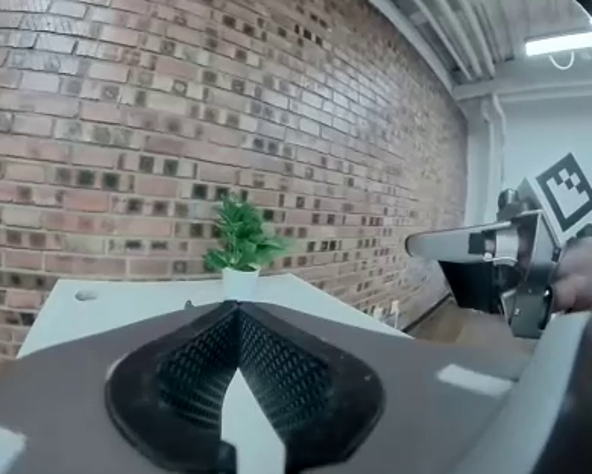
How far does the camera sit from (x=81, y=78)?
1.048 feet

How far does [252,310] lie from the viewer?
10.5cm

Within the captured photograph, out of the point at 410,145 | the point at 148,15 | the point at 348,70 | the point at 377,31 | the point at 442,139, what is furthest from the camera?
the point at 442,139

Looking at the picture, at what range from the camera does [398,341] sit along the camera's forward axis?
8.5 centimetres

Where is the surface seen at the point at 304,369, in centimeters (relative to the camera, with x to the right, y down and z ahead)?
(0.4, 4.5, 7.7)

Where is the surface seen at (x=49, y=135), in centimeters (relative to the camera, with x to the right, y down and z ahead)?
(-58.8, -22.8, 31.0)

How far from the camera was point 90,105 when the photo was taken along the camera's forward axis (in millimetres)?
359

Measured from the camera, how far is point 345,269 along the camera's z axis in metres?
1.184

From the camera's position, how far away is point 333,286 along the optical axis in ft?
3.773

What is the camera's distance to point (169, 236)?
1.943 ft

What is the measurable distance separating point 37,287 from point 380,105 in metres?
1.661

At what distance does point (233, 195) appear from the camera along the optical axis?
69.8 cm

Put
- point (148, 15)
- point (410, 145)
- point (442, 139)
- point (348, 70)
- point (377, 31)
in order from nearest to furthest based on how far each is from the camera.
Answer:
point (148, 15), point (348, 70), point (377, 31), point (410, 145), point (442, 139)

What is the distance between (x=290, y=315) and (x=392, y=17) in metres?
2.037

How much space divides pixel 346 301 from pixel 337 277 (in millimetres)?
195

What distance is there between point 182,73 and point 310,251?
0.811 meters

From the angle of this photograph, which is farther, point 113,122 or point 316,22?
point 316,22

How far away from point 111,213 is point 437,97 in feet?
8.396

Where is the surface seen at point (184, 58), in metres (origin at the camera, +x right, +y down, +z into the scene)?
(-0.302, -0.521, 0.484)

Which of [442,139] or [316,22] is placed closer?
[316,22]

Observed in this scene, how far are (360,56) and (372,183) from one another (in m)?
0.671

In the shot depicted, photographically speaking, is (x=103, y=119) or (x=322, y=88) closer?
(x=103, y=119)

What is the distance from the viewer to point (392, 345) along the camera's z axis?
8.2cm
